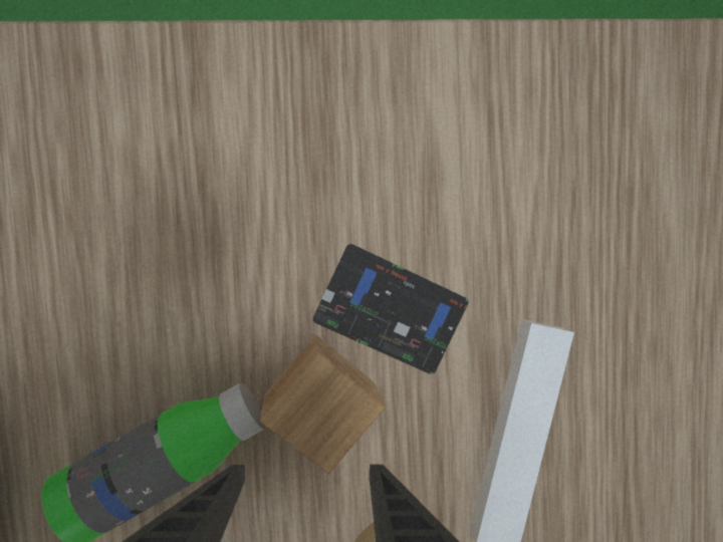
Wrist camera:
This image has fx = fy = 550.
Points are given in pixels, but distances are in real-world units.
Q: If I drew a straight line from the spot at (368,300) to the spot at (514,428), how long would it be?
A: 12 cm
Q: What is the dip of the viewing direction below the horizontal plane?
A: 82 deg
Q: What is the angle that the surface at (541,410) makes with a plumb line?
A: 90 deg
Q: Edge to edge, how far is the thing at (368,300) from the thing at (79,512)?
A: 6 cm
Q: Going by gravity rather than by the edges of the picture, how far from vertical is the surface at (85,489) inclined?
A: 63 deg
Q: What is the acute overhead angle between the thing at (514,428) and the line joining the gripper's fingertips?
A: 78 deg
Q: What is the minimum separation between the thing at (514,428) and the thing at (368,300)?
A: 4 cm
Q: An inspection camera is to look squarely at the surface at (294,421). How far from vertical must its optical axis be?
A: 0 deg
